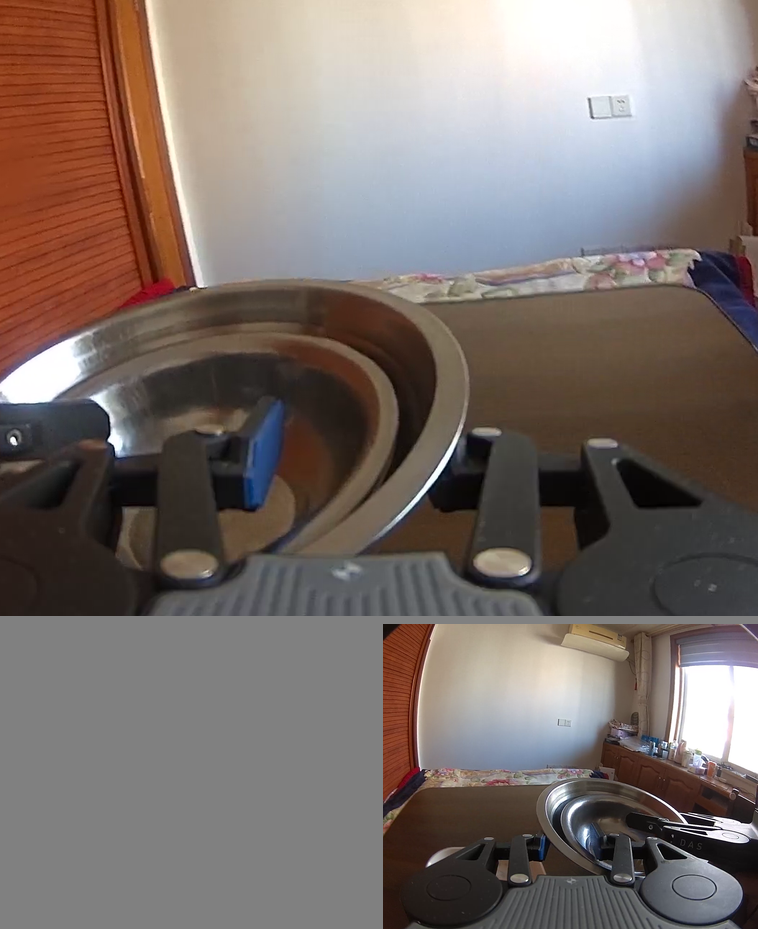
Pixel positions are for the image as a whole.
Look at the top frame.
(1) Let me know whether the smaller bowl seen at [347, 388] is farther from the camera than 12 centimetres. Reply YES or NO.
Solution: YES
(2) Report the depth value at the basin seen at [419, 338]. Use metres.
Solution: 0.141 metres
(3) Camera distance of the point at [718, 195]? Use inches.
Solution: 67.2 inches
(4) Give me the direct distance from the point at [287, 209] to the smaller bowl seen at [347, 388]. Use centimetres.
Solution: 207.6 centimetres
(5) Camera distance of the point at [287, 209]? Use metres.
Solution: 2.150 metres
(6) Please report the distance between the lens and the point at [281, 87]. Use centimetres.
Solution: 198.0 centimetres
